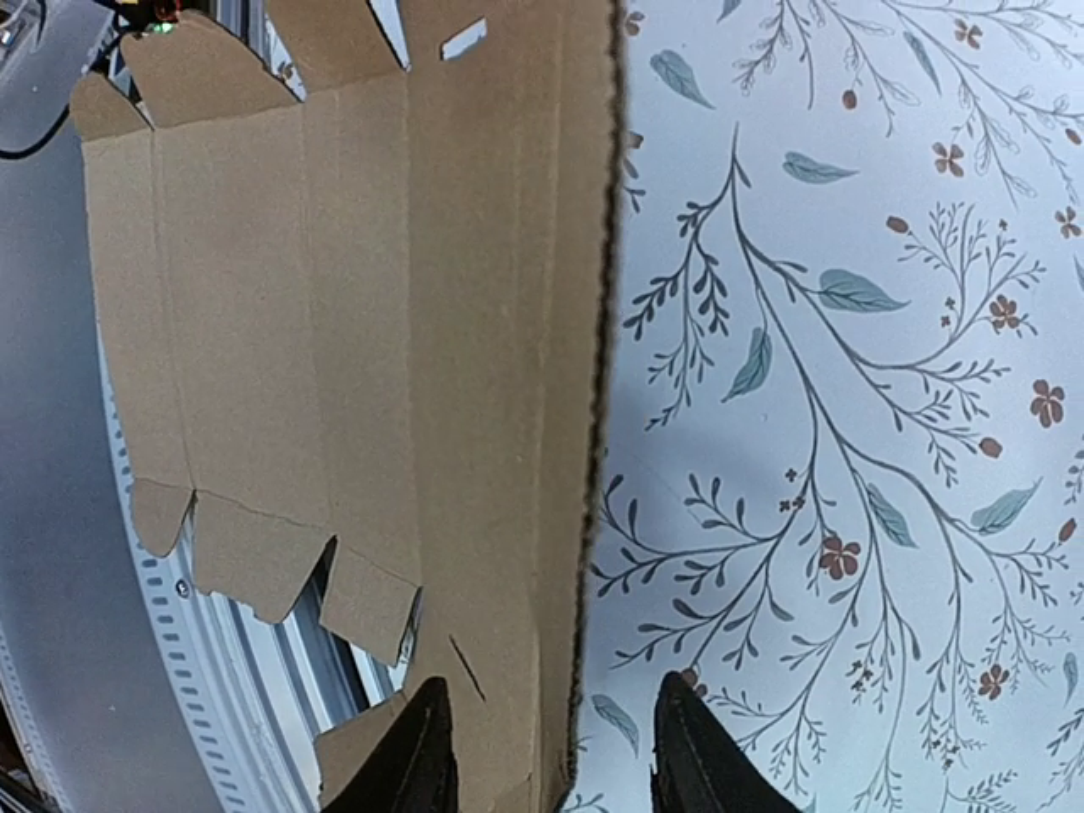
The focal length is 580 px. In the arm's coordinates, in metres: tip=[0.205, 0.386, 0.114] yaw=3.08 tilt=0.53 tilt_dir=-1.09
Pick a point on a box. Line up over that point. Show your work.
Box: at (351, 292)
Spot straight below the gripper: (637, 558)
Error right in the picture ≈ -0.088 m
Error up in the picture ≈ 0.092 m
Picture right, in the arm's axes = (cos(yaw), sin(yaw)) = (cos(3.08), sin(3.08)) = (-0.998, 0.062)
Picture up, in the arm's axes = (-sin(yaw), cos(yaw)) = (-0.062, -0.998)
Move = error right × picture right + error up × picture up = -0.088 × (-0.998, 0.062) + 0.092 × (-0.062, -0.998) = (0.082, -0.097) m
Goal = tip + move = (0.205, 0.386) + (0.082, -0.097) = (0.287, 0.289) m
Distance to move = √(0.082² + (-0.097)²) = 0.127 m
Lined up before moving (within 0.02 m)? 0.127 ≥ 0.02, so no
